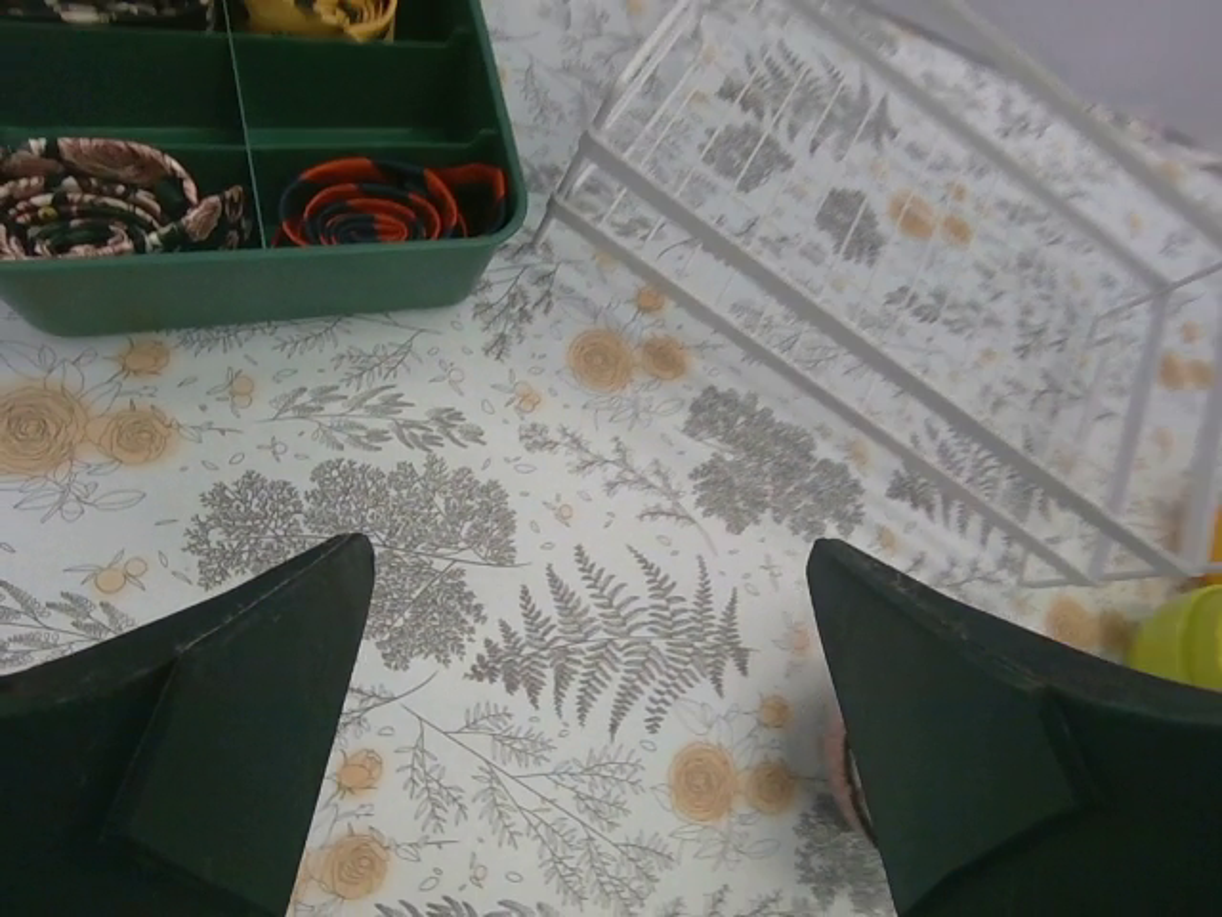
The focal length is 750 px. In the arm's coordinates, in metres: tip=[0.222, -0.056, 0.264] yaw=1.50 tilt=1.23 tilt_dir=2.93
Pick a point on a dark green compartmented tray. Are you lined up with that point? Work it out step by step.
Dark green compartmented tray: pixel (142, 96)
Where the gripper would land if lowered straight down: (410, 650)
Offset right in the picture ≈ -0.153 m
Offset up in the picture ≈ 0.250 m
Picture right, in the arm's axes = (cos(yaw), sin(yaw)) = (cos(1.50), sin(1.50)) = (0.071, 0.997)
Picture up, in the arm's axes = (-sin(yaw), cos(yaw)) = (-0.997, 0.071)
Move = offset right · picture right + offset up · picture up = -0.153 · (0.071, 0.997) + 0.250 · (-0.997, 0.071) = (-0.260, -0.135) m
Target = tip + move = (0.222, -0.056) + (-0.260, -0.135) = (-0.038, -0.191) m
Length of the move = √((-0.260)² + (-0.135)²) = 0.293 m
Lined up (within 0.02 m)? 0.293 ≥ 0.02, so no
